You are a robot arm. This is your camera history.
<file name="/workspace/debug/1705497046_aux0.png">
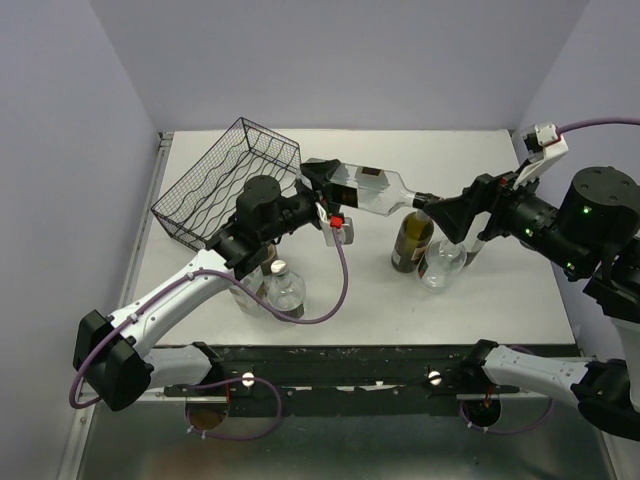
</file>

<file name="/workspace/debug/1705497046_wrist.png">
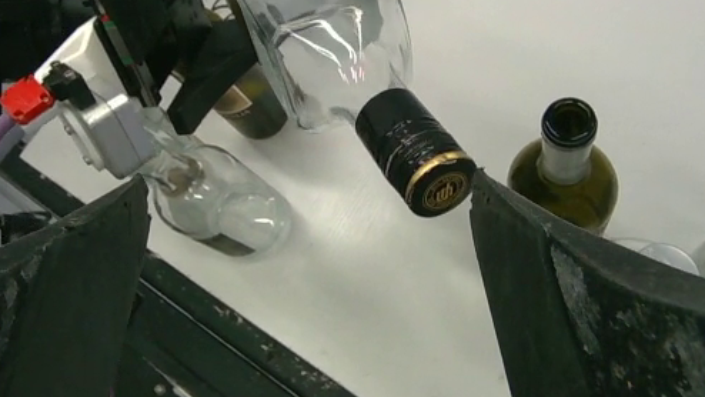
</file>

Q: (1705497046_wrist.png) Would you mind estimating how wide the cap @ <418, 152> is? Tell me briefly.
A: 0.027 m or so.
